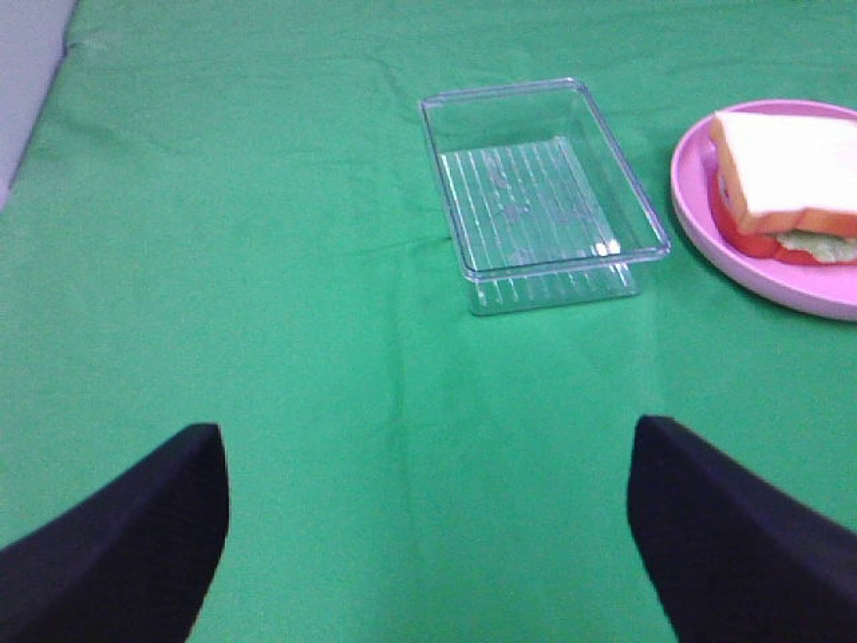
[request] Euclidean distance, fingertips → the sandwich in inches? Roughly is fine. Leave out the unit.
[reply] 16
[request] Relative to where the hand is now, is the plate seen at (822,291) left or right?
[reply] right
